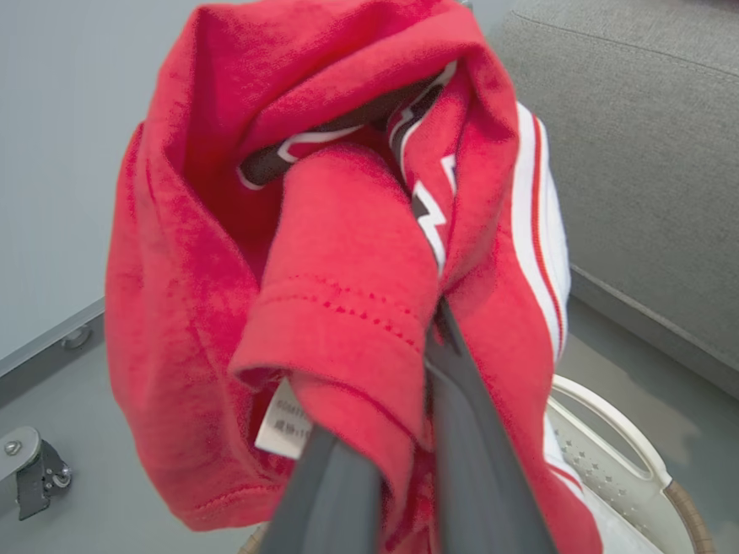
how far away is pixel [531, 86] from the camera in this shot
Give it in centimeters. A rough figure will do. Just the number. 36
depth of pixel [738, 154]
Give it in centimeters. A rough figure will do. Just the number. 26
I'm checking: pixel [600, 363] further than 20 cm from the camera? Yes.
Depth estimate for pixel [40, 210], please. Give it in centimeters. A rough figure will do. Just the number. 43
